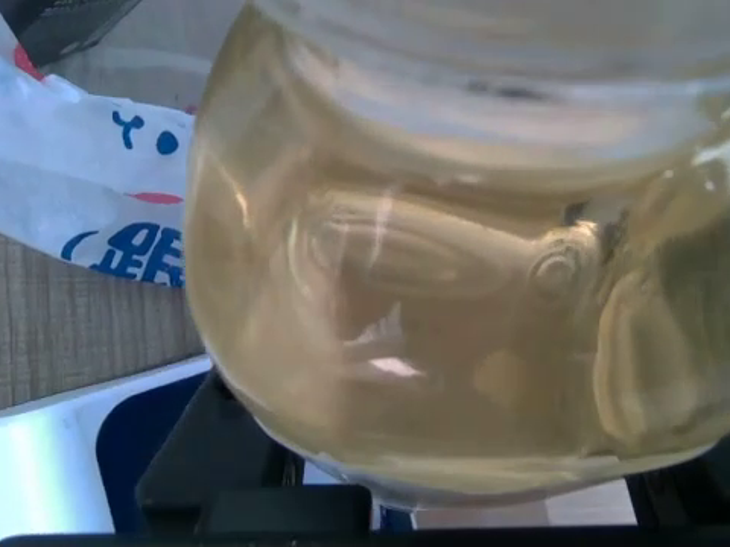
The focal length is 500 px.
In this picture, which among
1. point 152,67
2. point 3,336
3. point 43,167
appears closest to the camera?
point 43,167

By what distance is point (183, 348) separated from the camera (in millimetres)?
189

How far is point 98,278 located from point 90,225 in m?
0.033

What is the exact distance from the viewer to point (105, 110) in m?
0.098

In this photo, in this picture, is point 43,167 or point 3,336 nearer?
point 43,167

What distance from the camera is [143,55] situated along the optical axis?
0.207m

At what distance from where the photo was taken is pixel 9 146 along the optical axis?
9.1cm

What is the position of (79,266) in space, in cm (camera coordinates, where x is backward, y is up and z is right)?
(-16.7, 0.2, -9.3)

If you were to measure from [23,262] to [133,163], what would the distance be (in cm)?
7.4

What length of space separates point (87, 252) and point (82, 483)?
0.076 metres

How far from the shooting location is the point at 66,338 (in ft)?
0.522

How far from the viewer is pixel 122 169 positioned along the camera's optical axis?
0.109m

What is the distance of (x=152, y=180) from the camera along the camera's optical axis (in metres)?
0.118

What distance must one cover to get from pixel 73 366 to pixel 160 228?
5.0cm

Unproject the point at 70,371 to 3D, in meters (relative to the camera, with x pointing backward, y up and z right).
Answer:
(-0.157, -0.030, -0.090)

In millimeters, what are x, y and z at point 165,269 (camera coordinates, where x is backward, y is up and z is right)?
(-175, 1, -69)

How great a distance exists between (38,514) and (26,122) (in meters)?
0.074

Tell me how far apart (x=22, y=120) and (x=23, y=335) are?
88 millimetres

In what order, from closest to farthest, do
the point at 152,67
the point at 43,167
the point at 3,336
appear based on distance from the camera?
the point at 43,167
the point at 3,336
the point at 152,67

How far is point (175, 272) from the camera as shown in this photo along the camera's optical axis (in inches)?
6.99

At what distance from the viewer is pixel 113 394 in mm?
120
